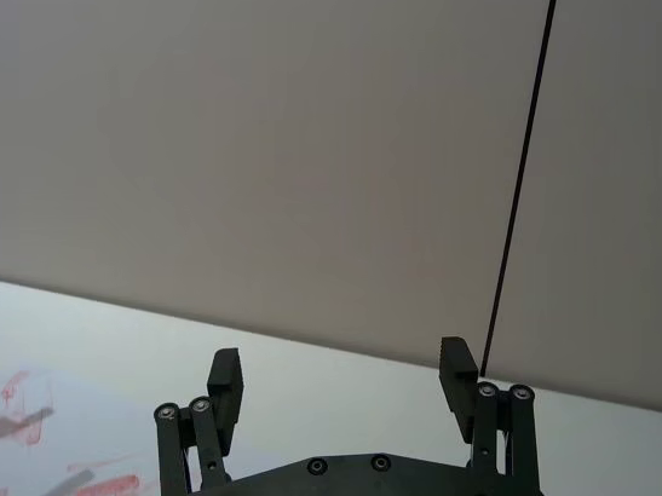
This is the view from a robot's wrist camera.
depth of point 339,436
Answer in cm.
39.1 cm
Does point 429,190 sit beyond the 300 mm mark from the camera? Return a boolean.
True
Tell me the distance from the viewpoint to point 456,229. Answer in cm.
43.4 cm
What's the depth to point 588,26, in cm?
35.4 cm
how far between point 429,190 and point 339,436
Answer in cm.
22.4 cm
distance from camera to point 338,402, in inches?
16.8 in
